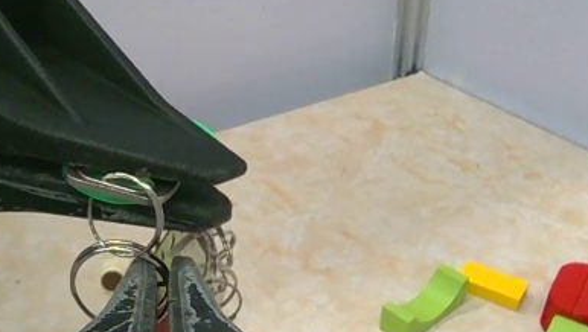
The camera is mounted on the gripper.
Query: How far back from the lens is the surface at (559, 212)? A rough figure will do. Answer in a sentence.
Result: I'd say 67 centimeters.
Query: Along the viewing direction, how far away is the surface at (585, 63)? A rough figure will do. Tell me briefly.
Result: About 78 centimeters from the camera.
Query: Roughly how far is the surface at (497, 63) from the surface at (518, 194) in the actual scene? A rough figure will do. Tell me briefly.
Result: Estimated: 24 centimeters.
Query: How far back from the lens is the surface at (518, 194)? A rough figure will do. Tell me briefly.
Result: Maybe 70 centimeters.
